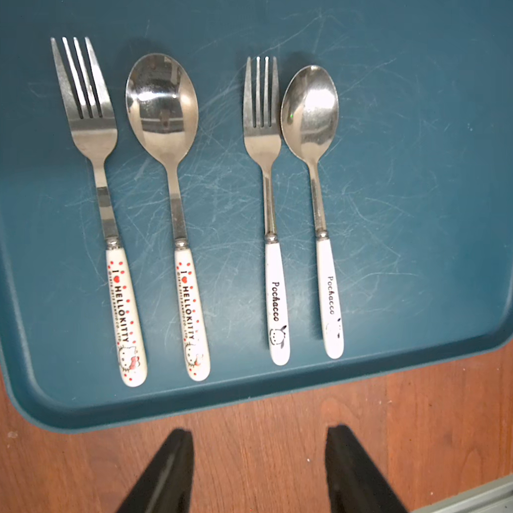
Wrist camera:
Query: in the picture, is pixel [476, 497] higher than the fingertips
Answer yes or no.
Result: No.
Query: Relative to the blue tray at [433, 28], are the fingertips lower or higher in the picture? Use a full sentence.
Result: The fingertips are lower in the picture.
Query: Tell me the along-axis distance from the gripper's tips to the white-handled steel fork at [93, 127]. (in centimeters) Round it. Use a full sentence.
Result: In the gripper's forward direction, the gap from the tips to the white-handled steel fork at [93, 127] measures 12 centimeters.
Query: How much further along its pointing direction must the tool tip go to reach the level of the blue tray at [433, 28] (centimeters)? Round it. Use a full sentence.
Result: The forward distance from the fingertips along the gripper's pointing direction to the blue tray at [433, 28] is 19 centimeters.
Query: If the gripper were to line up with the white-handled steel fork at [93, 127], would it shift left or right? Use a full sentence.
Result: To bring the tool in line with the white-handled steel fork at [93, 127], nudge it left.
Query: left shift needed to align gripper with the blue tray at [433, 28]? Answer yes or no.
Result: No
